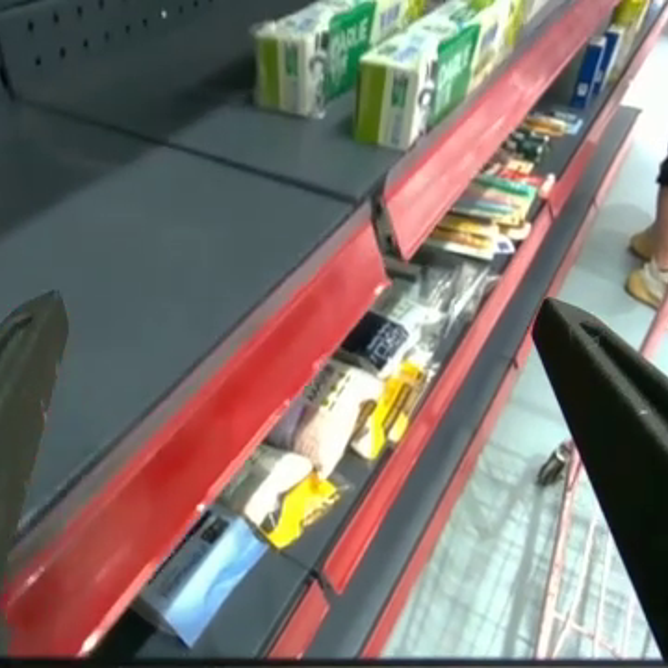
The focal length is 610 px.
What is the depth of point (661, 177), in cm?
154.2
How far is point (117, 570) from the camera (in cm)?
21.1
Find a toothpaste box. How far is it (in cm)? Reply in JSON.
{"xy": [414, 73], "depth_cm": 33.7}
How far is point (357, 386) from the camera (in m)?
0.689
